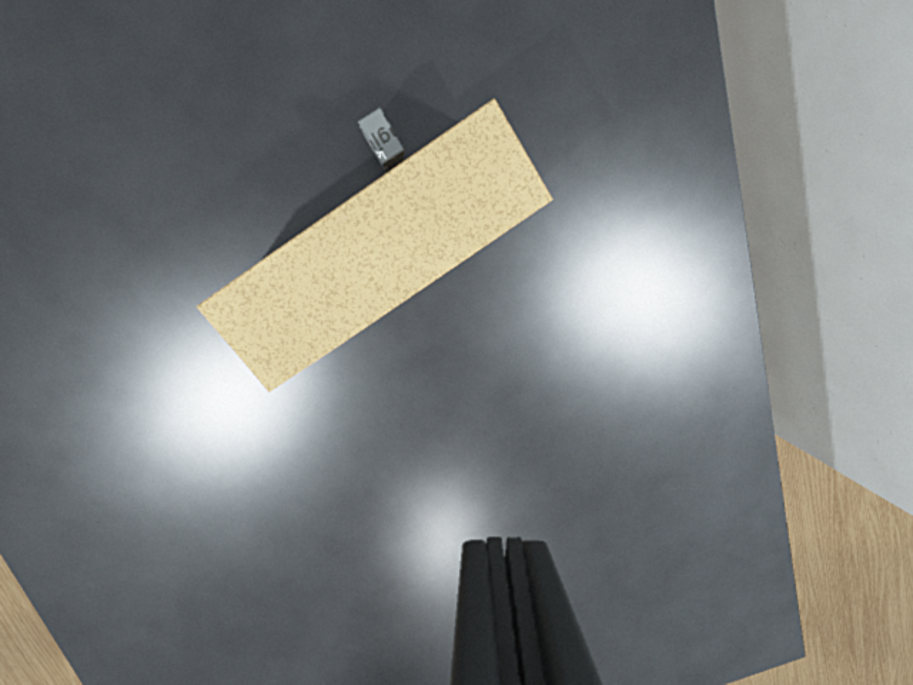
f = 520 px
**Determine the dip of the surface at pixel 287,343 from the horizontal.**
0°

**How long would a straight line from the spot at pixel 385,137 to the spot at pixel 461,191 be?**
5.9 cm

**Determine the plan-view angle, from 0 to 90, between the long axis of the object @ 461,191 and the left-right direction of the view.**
34°

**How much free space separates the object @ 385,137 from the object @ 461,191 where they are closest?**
0.7 cm

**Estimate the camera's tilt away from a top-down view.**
15°

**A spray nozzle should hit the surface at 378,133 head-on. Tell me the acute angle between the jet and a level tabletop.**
90°

